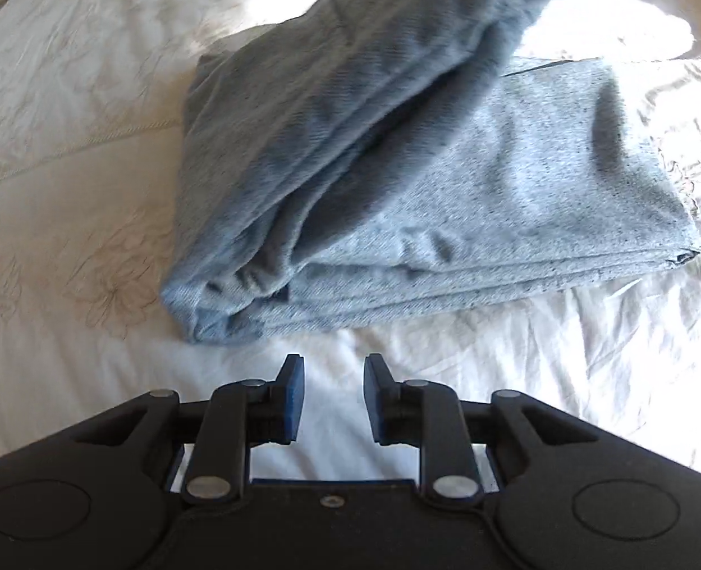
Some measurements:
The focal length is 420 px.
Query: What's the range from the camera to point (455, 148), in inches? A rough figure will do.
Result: 10 in
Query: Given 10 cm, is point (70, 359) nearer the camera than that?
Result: no
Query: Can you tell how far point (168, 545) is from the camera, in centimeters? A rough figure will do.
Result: 5 cm
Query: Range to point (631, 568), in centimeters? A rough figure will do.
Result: 4 cm
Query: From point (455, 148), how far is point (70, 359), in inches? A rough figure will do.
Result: 11 in
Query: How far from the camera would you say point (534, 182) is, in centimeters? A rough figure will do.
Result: 23 cm
